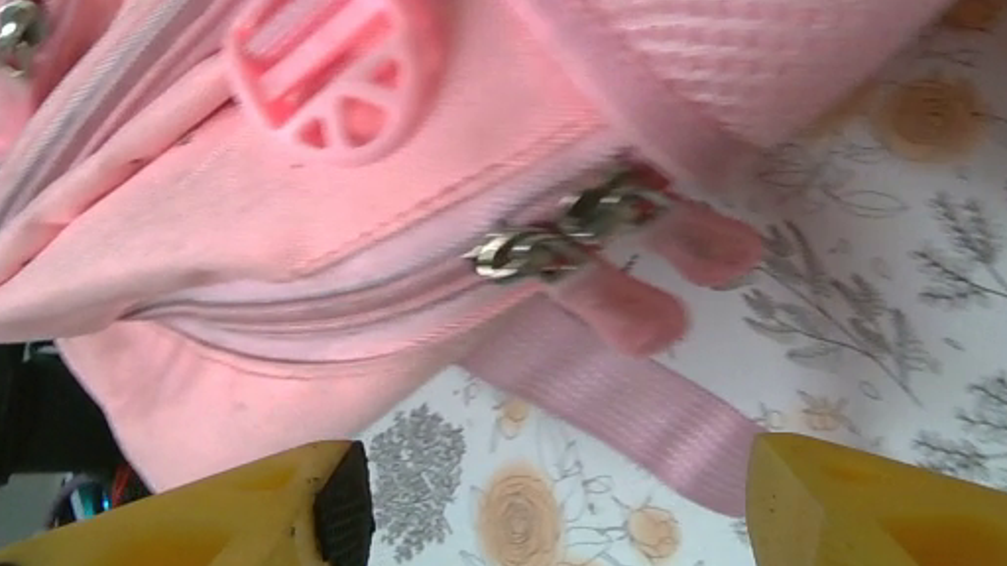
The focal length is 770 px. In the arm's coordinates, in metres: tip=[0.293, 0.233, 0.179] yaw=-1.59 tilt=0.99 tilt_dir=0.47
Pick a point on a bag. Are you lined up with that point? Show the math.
Bag: pixel (404, 34)
Going straight down, the gripper lands at: (895, 478)
Gap right in the image ≈ -0.016 m
Gap up in the image ≈ 0.062 m
Image right, in the arm's axes = (cos(yaw), sin(yaw)) = (cos(-1.59), sin(-1.59)) = (-0.019, -1.000)
Image up, in the arm's axes = (-sin(yaw), cos(yaw)) = (1.000, -0.019)
Move = gap right * image right + gap up * image up = -0.016 * (-0.019, -1.000) + 0.062 * (1.000, -0.019) = (0.062, 0.015) m
New position = tip + move = (0.293, 0.233) + (0.062, 0.015) = (0.355, 0.248) m
Distance to move = sqrt(0.062^2 + 0.015^2) = 0.064 m
Lined up (within 0.02 m)? 0.064 >= 0.02, so no
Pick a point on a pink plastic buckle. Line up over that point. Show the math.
Pink plastic buckle: pixel (333, 57)
Going straight down, the gripper lands at: (895, 478)
Gap right in the image ≈ -0.030 m
Gap up in the image ≈ 0.062 m
Image right, in the arm's axes = (cos(yaw), sin(yaw)) = (cos(-1.59), sin(-1.59)) = (-0.019, -1.000)
Image up, in the arm's axes = (-sin(yaw), cos(yaw)) = (1.000, -0.019)
Move = gap right * image right + gap up * image up = -0.030 * (-0.019, -1.000) + 0.062 * (1.000, -0.019) = (0.063, 0.029) m
New position = tip + move = (0.293, 0.233) + (0.063, 0.029) = (0.356, 0.262) m
Distance to move = sqrt(0.063^2 + 0.029^2) = 0.069 m
Lined up to begin with (within 0.02 m)? 0.069 >= 0.02, so no
